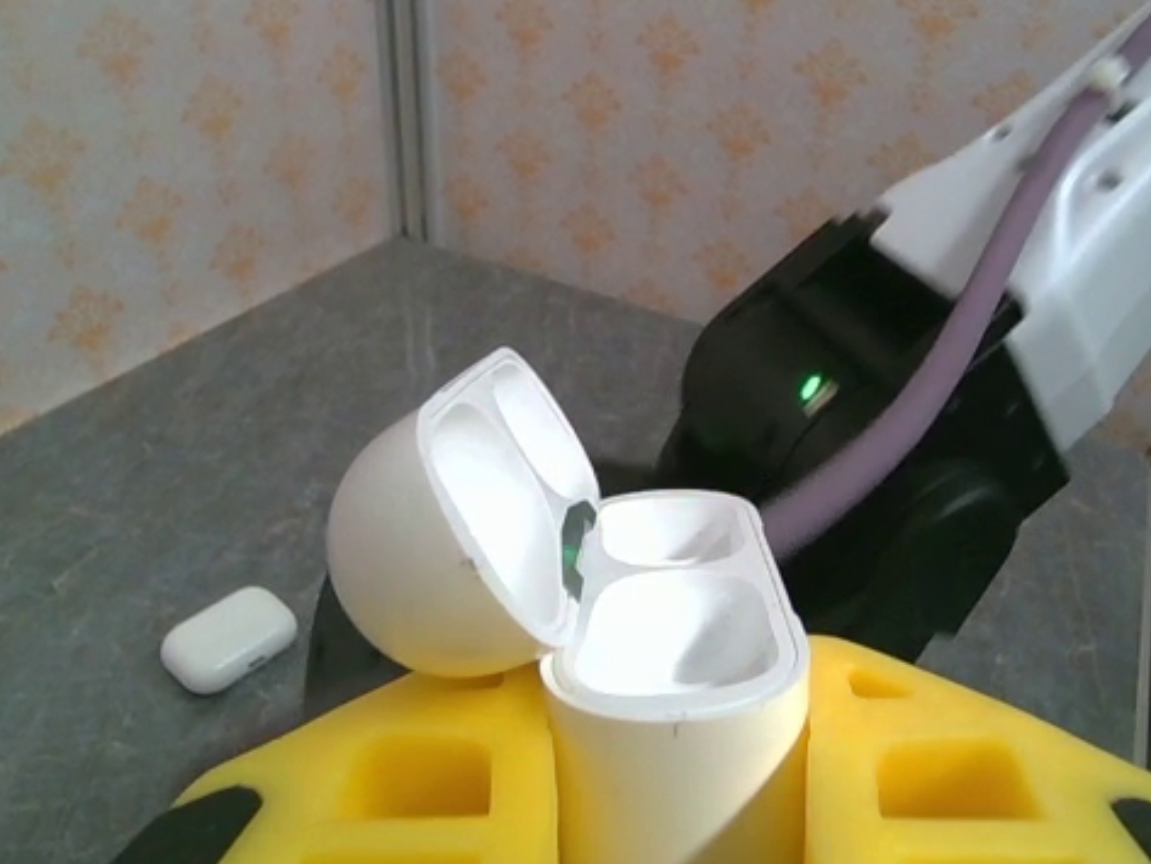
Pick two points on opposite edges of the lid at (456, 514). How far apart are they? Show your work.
Real size: about 2.0 cm
Endpoints: (390, 426), (555, 646)
Size in pixels = sqrt((555 - 390)^2 + (646 - 426)^2) = 275 px
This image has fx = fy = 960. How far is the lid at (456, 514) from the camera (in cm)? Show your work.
Depth = focal length * real size / size in pixels = 960 * 2.0 / 275 = 7.0 cm
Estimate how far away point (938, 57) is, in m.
0.714
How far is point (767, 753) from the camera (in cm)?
6.8
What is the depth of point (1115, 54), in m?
0.214
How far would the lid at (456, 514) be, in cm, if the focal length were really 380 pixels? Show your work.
Depth = focal length * real size / size in pixels = 380 * 2.0 / 275 = 2.8 cm
